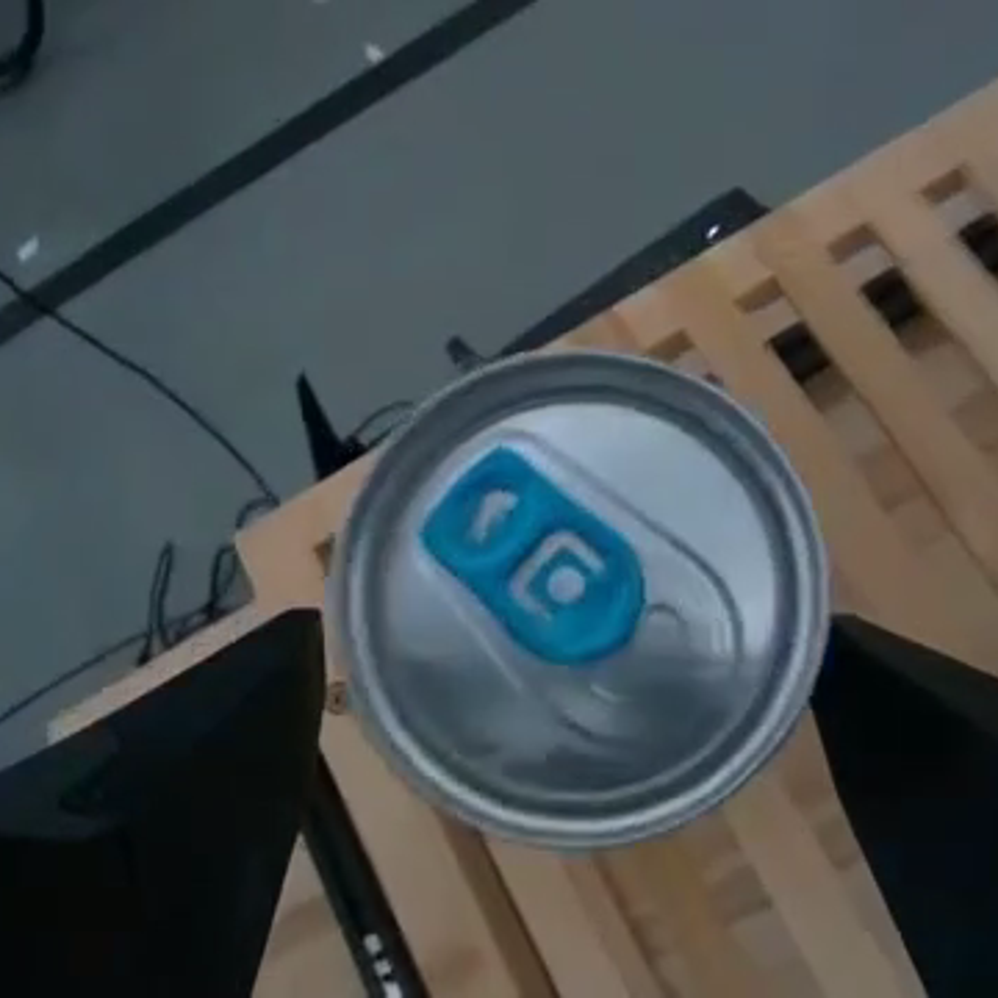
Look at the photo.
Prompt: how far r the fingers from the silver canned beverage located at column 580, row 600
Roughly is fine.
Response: 0.02 meters from the fingertips.

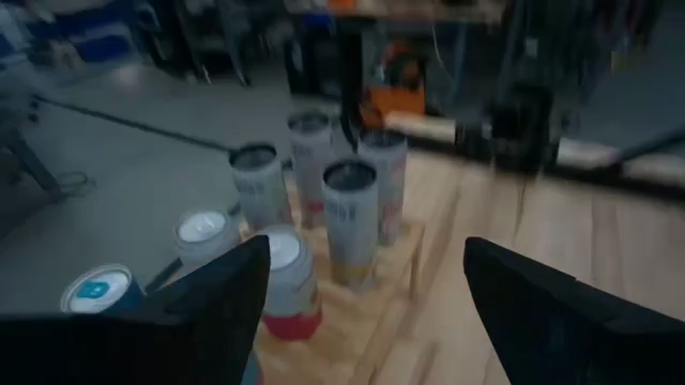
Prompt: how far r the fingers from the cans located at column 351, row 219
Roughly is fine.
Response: 0.23 meters from the fingertips.

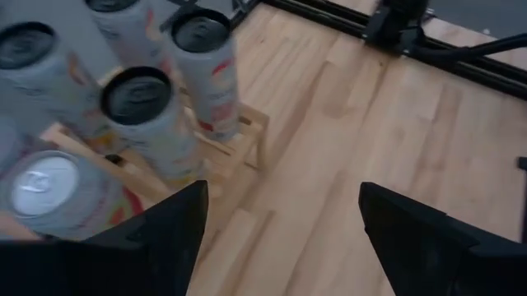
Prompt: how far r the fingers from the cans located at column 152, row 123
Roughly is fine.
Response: 0.13 meters from the fingertips.

